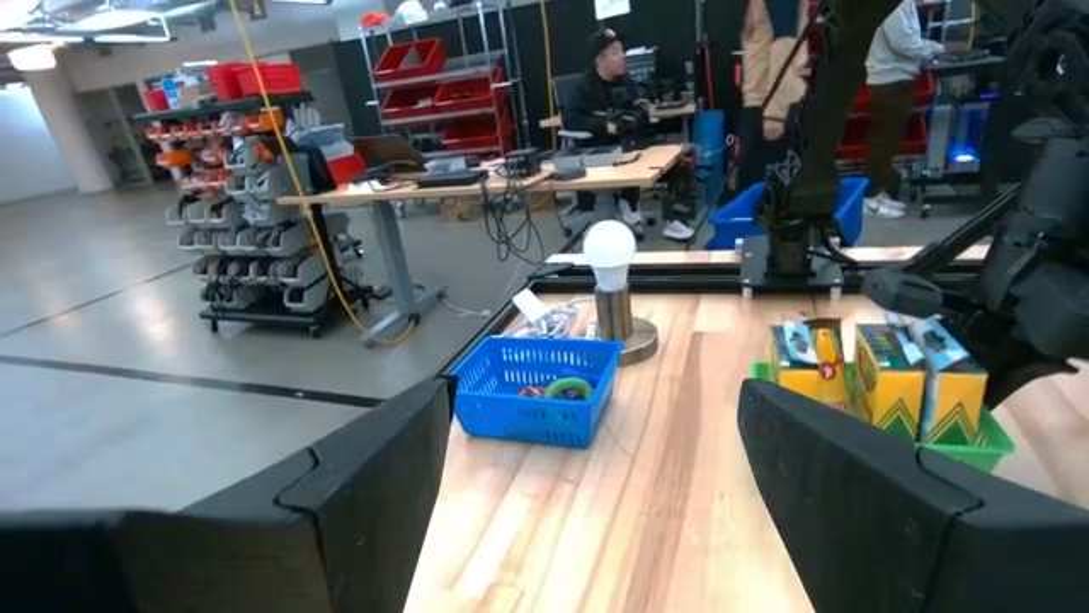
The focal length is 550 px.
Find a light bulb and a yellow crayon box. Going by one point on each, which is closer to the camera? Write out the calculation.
Light bulb: at (610, 239), depth ≈ 59.5 cm
Yellow crayon box: at (890, 368), depth ≈ 36.2 cm
Comparison: 36.2 < 59.5
Answer: yellow crayon box
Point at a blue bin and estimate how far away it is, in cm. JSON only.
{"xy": [507, 365], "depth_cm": 59.5}
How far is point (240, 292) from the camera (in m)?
3.039
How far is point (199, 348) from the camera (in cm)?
302.9
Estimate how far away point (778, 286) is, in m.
0.716
